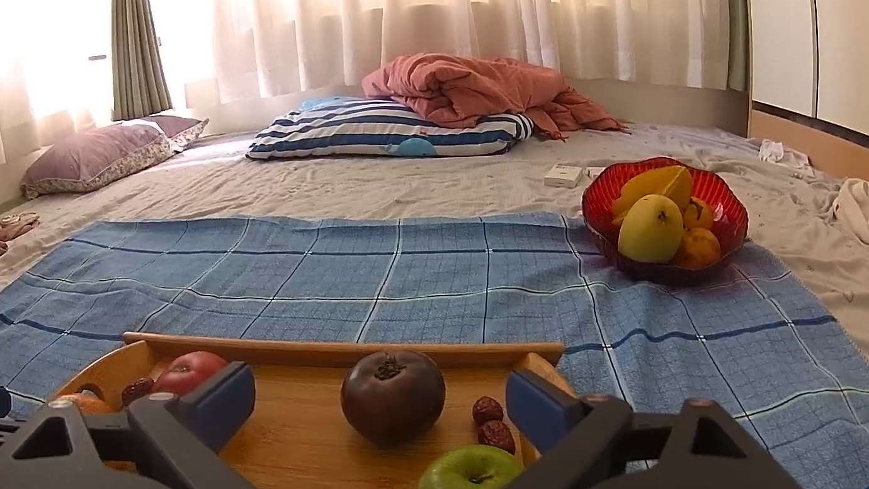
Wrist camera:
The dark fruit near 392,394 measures 6.3 centimeters across.
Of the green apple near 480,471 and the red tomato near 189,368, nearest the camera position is the green apple.
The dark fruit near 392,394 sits 26.1 centimeters from the camera.
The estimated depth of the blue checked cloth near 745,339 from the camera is 31.6 centimeters.
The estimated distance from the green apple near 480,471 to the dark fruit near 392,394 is 8.3 centimeters.
